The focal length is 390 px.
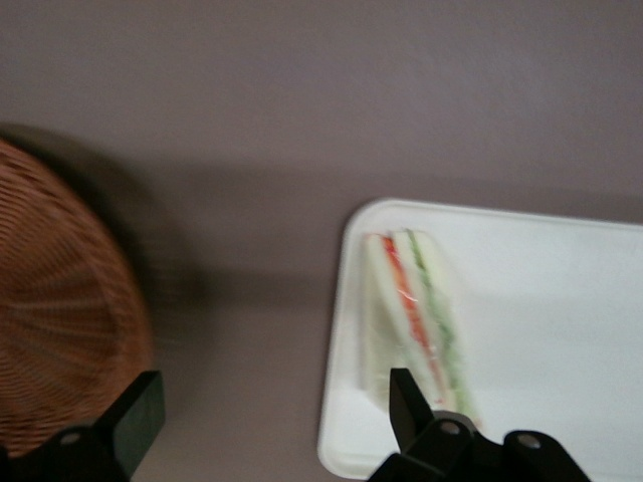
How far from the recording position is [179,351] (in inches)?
13.28

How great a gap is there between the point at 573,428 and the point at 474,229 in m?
0.22

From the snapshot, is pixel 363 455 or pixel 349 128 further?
pixel 363 455

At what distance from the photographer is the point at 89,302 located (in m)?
0.31

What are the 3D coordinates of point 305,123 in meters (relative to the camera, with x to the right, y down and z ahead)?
(-0.013, -0.090, 0.285)

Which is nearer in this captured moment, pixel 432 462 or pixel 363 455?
pixel 432 462

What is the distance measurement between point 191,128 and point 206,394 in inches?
9.06

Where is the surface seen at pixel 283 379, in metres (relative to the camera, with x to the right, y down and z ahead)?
(-0.036, 0.119, 0.347)

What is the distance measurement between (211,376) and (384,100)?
27.1 cm

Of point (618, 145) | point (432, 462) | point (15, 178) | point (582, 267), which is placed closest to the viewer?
point (432, 462)

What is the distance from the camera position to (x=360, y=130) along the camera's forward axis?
0.29 metres

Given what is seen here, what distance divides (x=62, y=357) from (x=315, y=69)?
1.007 ft

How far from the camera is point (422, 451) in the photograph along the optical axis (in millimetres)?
97

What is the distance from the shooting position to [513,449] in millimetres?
98

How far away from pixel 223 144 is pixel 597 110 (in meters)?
0.28

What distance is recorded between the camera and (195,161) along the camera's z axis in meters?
0.29

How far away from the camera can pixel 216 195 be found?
0.981 ft

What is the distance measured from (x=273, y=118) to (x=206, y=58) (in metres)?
0.06

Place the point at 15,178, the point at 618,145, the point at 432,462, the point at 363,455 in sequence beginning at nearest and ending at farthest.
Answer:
the point at 432,462 → the point at 15,178 → the point at 618,145 → the point at 363,455

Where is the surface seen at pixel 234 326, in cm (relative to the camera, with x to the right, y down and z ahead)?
(-7.6, 6.9, 33.1)

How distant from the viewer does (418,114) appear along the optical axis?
11.18 inches

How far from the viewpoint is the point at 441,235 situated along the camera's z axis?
30.7 centimetres

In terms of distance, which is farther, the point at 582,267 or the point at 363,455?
the point at 363,455
